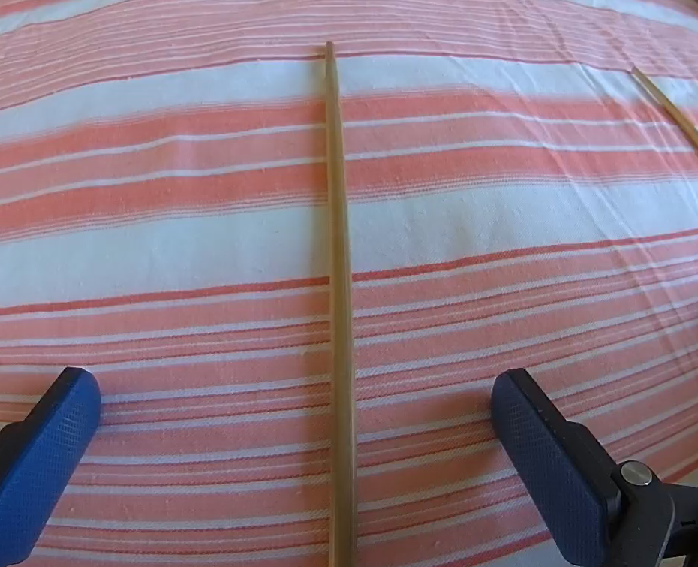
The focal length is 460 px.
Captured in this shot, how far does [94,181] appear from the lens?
0.138 m

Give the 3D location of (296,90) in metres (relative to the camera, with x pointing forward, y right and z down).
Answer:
(0.170, -0.019, -0.076)

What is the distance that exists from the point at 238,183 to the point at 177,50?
92 mm

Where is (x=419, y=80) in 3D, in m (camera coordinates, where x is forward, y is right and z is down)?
(0.180, 0.032, -0.084)

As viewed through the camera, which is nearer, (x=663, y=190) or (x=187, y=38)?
(x=663, y=190)

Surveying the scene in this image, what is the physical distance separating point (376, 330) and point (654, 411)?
0.091 m

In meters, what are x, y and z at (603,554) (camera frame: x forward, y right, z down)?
(0.057, 0.042, 0.044)

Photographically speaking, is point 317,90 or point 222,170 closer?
point 222,170

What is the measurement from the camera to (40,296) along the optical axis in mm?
115

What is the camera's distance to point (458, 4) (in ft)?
0.738

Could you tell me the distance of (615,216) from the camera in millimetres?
153

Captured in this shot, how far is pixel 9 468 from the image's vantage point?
62 mm

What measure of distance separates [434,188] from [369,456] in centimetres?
8.8

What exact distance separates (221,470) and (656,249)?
16.3cm

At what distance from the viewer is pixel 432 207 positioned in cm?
14.6

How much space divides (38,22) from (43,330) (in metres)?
0.207

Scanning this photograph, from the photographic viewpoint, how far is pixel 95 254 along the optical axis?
0.125m

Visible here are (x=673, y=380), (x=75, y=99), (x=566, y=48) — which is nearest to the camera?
(x=673, y=380)

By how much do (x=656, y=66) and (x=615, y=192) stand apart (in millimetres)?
151

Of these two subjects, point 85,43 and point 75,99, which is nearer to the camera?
point 75,99

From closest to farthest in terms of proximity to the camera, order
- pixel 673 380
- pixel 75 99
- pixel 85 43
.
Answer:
1. pixel 673 380
2. pixel 75 99
3. pixel 85 43

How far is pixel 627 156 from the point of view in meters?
0.173

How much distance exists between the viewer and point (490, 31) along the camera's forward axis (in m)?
0.213
